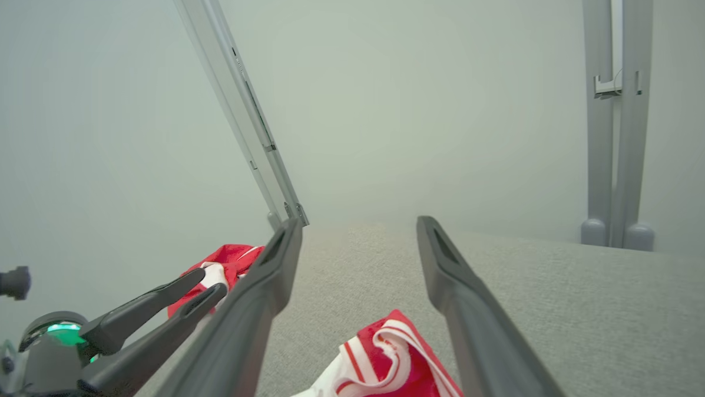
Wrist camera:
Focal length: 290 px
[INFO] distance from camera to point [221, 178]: 1043 millimetres
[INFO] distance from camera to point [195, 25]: 953 millimetres
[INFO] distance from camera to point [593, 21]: 432 millimetres
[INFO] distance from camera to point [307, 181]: 1135 millimetres
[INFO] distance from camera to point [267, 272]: 83 millimetres
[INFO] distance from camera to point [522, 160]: 591 millimetres
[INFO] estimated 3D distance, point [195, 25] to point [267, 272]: 1171 millimetres
